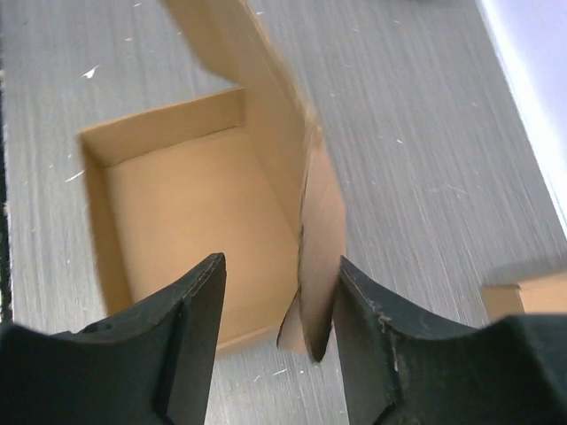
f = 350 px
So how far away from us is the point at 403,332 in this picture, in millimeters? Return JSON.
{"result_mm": 63}
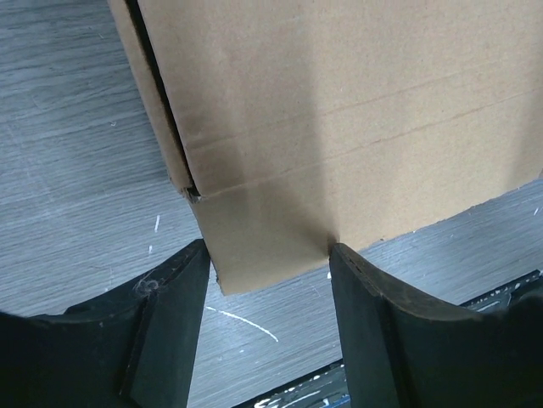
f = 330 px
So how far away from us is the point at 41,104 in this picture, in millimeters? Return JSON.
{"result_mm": 140}
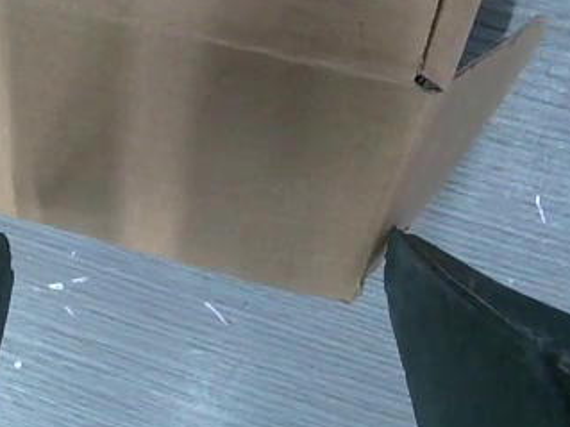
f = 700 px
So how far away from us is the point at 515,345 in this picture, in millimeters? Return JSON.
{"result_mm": 93}
